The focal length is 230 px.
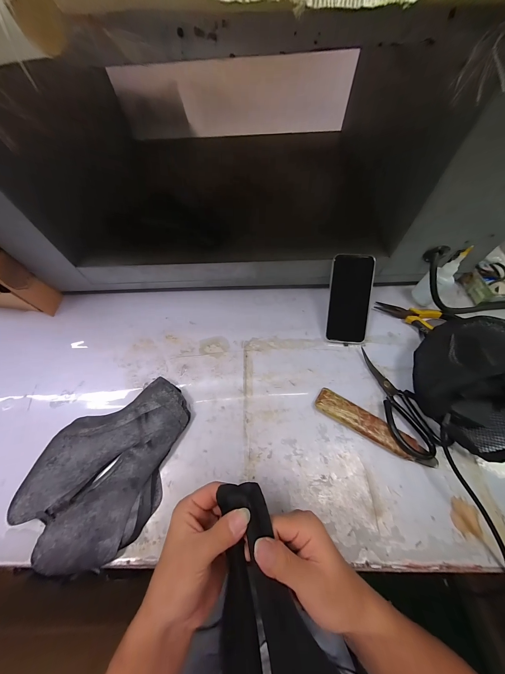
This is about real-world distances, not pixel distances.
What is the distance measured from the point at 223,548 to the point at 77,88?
915 mm

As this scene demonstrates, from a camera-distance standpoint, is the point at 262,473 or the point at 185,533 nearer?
the point at 185,533

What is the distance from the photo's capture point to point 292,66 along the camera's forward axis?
601 mm

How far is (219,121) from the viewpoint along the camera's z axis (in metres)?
0.68

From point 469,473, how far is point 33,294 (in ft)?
2.71

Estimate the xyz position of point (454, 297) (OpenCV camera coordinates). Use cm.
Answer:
(43.1, -8.5, 49.6)

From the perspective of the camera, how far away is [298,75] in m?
0.61

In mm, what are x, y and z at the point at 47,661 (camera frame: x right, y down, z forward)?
(-640, 1014, 724)

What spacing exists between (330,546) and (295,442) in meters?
0.15

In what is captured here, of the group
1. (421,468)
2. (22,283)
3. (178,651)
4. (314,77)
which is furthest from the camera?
(314,77)

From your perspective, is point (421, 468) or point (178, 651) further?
point (421, 468)

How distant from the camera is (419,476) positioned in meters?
0.35

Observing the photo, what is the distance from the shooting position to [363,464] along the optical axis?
0.35m

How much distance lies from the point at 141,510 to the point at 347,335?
438mm

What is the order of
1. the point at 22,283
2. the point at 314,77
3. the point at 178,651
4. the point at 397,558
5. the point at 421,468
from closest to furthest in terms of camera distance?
the point at 178,651
the point at 397,558
the point at 421,468
the point at 22,283
the point at 314,77

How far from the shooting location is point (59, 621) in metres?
0.77

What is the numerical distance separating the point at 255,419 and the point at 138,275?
0.38 metres

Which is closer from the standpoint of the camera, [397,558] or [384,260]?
[397,558]

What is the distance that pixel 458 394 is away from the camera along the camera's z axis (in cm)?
32.2

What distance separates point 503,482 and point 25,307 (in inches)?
35.47

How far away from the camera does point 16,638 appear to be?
0.71 meters

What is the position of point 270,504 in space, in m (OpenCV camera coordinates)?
(0.027, 0.246, 0.341)

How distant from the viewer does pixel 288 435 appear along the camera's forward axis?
15.10 inches
